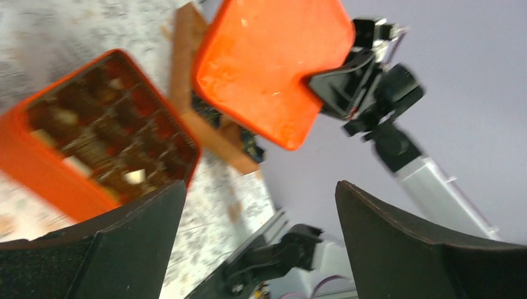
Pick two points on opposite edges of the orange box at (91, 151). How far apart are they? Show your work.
True size: about 19.5 cm
Opposite edges: (28, 188), (171, 105)
Size in the image = sqrt((171 - 28)^2 + (188 - 105)^2) = 165 px
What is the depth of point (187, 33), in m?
0.562
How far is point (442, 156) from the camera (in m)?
0.697
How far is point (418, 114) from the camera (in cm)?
70.7
